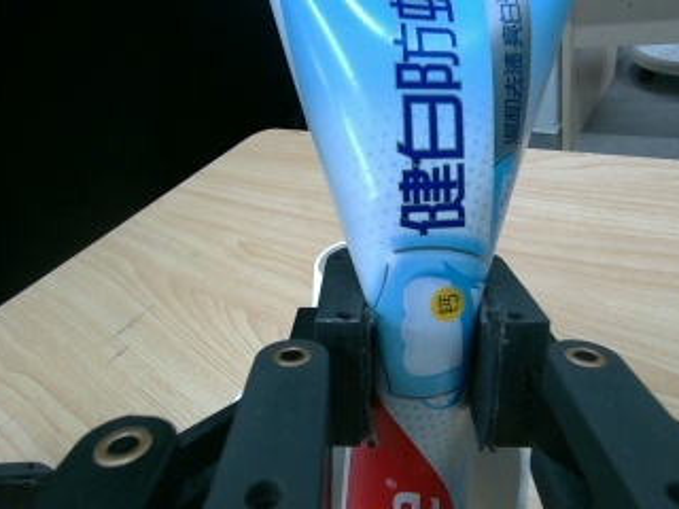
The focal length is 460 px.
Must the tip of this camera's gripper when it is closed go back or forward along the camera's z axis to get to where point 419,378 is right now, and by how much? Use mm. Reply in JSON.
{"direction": "back", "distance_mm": 30}

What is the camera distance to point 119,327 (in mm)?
332

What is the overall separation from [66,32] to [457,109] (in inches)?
46.33

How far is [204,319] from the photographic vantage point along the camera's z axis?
311 millimetres

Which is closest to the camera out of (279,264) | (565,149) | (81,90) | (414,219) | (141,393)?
(414,219)

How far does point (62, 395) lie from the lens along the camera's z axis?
0.966 ft

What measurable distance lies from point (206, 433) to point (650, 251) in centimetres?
26.4

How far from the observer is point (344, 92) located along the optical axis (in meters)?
0.072

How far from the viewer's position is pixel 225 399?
0.835 feet

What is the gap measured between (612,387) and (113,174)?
1233 mm

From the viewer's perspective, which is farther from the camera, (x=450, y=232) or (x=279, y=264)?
(x=279, y=264)

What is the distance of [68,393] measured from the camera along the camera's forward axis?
294 mm

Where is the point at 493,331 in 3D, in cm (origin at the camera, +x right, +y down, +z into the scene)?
(2.6, 1.3, 7.6)

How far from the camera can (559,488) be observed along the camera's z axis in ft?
0.204

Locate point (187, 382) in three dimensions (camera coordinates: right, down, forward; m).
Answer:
(-0.087, 0.074, 0.272)

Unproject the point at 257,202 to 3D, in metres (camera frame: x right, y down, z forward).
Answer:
(-0.072, -0.046, 0.417)

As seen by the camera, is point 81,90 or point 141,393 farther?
point 81,90

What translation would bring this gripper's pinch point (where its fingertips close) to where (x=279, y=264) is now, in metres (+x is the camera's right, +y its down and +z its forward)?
(-0.059, 0.000, 0.224)

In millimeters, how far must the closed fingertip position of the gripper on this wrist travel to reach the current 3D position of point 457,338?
33

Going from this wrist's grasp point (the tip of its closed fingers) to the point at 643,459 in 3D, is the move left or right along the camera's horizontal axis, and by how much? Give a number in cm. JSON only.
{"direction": "right", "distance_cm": 1.8}

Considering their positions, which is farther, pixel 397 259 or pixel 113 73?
pixel 113 73

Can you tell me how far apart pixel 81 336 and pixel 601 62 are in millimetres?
1682

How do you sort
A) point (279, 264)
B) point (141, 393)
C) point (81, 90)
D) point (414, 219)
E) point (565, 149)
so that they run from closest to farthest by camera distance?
point (414, 219) → point (141, 393) → point (279, 264) → point (81, 90) → point (565, 149)

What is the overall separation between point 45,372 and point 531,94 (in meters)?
0.348

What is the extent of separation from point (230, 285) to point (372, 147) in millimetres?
275

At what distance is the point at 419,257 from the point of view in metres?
0.076

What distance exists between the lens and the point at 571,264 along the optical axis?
0.837ft
